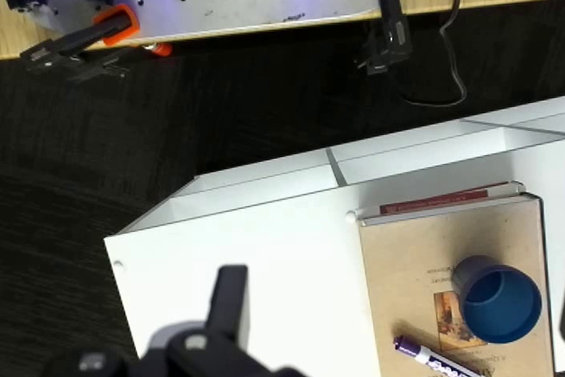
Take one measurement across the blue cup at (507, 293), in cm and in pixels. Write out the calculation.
Actual size ≈ 7.7 cm
Edge pixels: (460, 308), (535, 285)
Apparent size = √((535 - 460)² + (308 - 285)²) = 78 px
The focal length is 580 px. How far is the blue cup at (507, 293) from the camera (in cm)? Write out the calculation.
Distance from the camera = focal length × actual size / apparent size = 580 × 7.7 / 78 = 57.3 cm
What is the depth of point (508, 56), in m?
1.271
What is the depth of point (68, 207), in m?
1.352
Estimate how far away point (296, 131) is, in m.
1.307
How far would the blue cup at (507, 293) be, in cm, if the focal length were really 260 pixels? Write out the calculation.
Distance from the camera = focal length × actual size / apparent size = 260 × 7.7 / 78 = 25.7 cm
